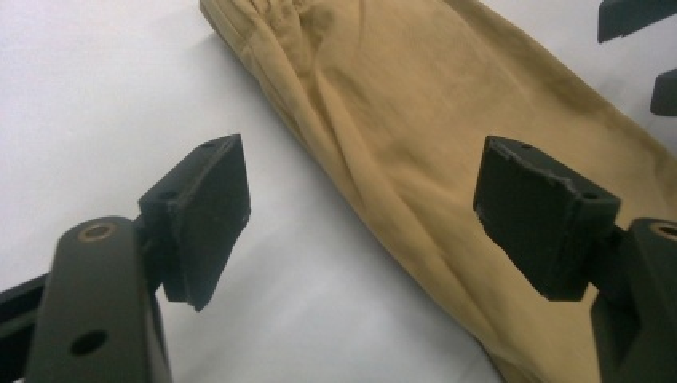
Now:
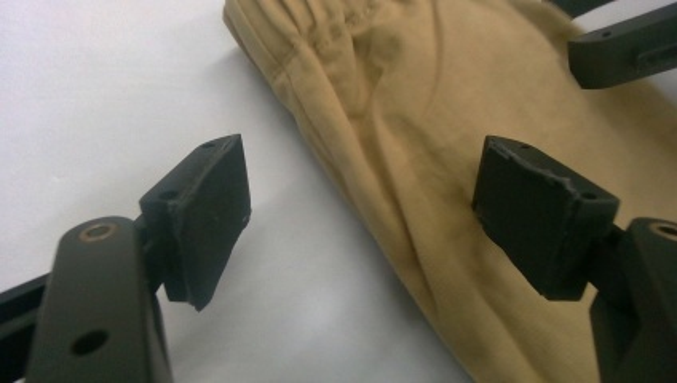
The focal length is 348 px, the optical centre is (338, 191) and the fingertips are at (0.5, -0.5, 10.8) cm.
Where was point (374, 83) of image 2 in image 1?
[316, 48]
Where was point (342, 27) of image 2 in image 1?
[291, 8]
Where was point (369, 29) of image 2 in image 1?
[311, 7]
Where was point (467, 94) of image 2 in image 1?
[384, 51]
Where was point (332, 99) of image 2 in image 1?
[285, 60]
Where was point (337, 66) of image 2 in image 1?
[288, 37]
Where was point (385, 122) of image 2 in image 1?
[324, 75]
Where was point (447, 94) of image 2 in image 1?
[368, 50]
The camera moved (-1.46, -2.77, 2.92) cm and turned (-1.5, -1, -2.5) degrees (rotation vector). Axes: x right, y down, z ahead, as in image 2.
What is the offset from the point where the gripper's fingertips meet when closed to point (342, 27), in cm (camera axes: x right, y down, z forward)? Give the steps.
In image 1: (291, 8)
Lens distortion: small
Without the rotation = (291, 8) rotated by (1.5, 1, 2.5) degrees = (305, -5)
Parallax in x = 305 - 342 = -37 px
Pixels from centre = 305 - 338 = -33 px
Depth = (focal length * move right - pixels from centre * move ahead) / parallax = (348 * (-1.46) - (-33) * 2.92) / (-37) = (-508.08 - (-96.36)) / (-37) = -411.72 / (-37) = 11.1 cm
Right of the camera = (x - centre x) * depth / focal length = (342 - 338) * 11.1 / 348 = 0.1 cm
Down from the camera = (y - centre y) * depth / focal length = (27 - 191) * 11.1 / 348 = -5.2 cm
Offset = (right, down, depth) - fingertips = (0.1, -5.2, 11.1) - (0.5, -0.5, 10.8) = (-0.4, -4.7, 0.3) cm
Would the fingertips close on that exact spot? no
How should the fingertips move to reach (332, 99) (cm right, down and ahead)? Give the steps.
In image 1: (285, 60)
Lens distortion: small
Without the rotation = (285, 60) rotated by (1.5, 1, 2.5) degrees = (297, 48)
Parallax in y = 48 - 99 = -51 px
Pixels from centre = 48 - 191 = -143 px
Depth = (focal length * move down - pixels from centre * move ahead) / parallax = (348 * (-2.77) - (-143) * 2.92) / (-51) = (-963.96 - (-417.56)) / (-51) = -546.4 / (-51) = 10.7 cm
Right of the camera = (x - centre x) * depth / focal length = (332 - 338) * 10.7 / 348 = -0.2 cm
Down from the camera = (y - centre y) * depth / focal length = (99 - 191) * 10.7 / 348 = -2.8 cm
Offset = (right, down, depth) - fingertips = (-0.2, -2.8, 10.7) - (0.5, -0.5, 10.8) = (-0.7, -2.3, -0.1) cm
Would the fingertips close on that exact spot? no
